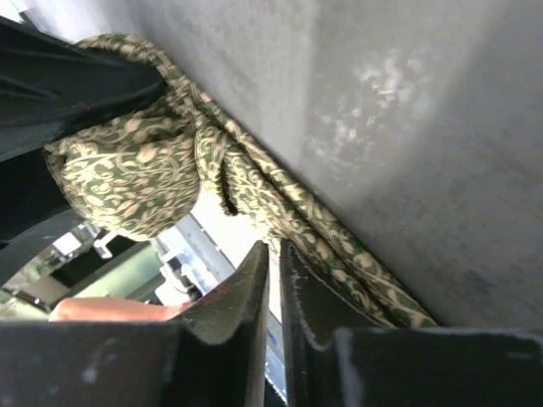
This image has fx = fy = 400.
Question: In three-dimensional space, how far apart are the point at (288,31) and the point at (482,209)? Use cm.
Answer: 4.7 cm or so.

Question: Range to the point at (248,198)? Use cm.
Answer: I'd say 14.0 cm.

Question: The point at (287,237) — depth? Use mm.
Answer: Maybe 131 mm.

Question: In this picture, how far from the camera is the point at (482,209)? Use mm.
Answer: Maybe 60 mm.

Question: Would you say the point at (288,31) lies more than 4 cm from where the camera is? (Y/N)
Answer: Y

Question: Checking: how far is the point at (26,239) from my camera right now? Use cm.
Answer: About 15.7 cm.

